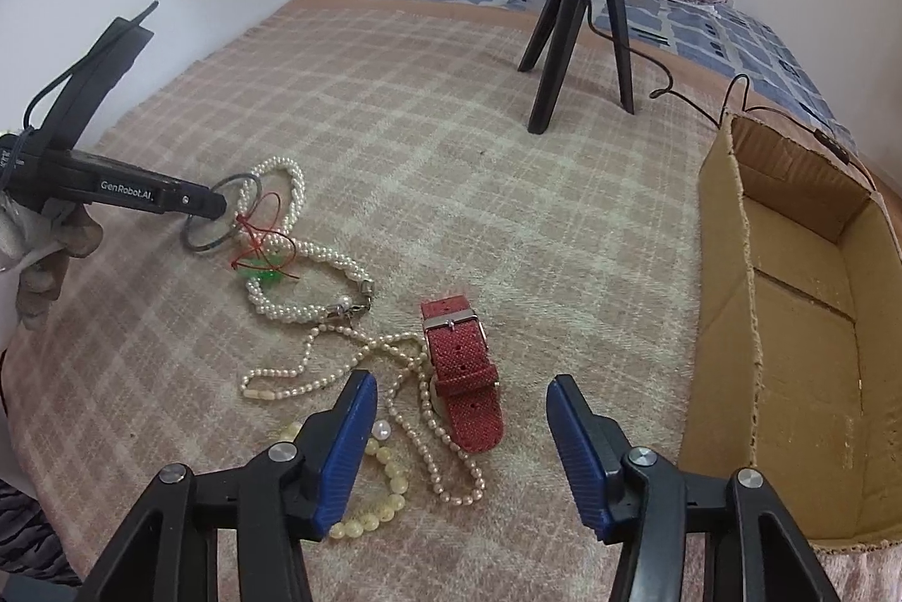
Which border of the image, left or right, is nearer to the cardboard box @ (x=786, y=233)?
Right.
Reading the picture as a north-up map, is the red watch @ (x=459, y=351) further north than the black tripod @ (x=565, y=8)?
No.
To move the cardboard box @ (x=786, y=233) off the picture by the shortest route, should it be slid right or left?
Right.
